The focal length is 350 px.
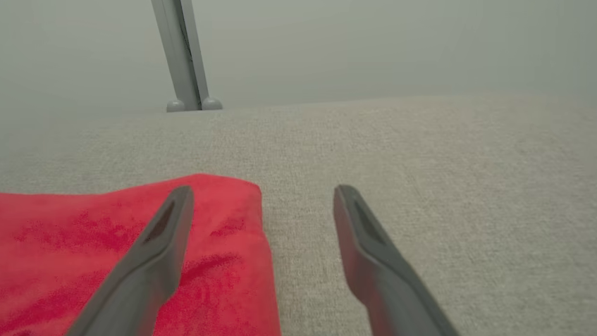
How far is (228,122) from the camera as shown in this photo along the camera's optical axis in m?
0.321

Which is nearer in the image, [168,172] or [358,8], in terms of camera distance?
[168,172]

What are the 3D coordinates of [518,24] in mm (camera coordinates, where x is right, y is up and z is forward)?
(361, 238, 610)

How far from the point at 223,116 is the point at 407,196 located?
19.4 cm

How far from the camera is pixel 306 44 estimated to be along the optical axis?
0.613m

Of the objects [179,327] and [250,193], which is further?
[250,193]

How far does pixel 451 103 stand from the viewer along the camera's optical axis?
1.131 ft

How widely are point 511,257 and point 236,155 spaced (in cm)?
18.1

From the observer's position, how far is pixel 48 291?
13.2 cm

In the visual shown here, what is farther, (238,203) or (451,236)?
(451,236)

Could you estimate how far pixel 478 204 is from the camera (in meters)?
0.220

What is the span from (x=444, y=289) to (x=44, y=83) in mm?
749

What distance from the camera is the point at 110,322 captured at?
61 mm

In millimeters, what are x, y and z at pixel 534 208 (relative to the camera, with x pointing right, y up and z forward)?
(137, -24, 218)

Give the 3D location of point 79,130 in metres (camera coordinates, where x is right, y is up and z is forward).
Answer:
(-0.214, 0.037, 0.319)

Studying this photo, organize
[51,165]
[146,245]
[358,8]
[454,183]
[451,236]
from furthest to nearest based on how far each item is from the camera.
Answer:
[358,8] → [51,165] → [454,183] → [451,236] → [146,245]

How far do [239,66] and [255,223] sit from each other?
52.1 centimetres

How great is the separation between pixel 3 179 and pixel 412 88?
2.063ft

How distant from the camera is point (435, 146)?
0.898 ft

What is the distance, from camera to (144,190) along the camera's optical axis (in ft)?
0.551

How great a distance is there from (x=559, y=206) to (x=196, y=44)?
22.13 inches

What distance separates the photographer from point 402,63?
641mm

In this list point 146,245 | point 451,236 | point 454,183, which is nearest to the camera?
point 146,245
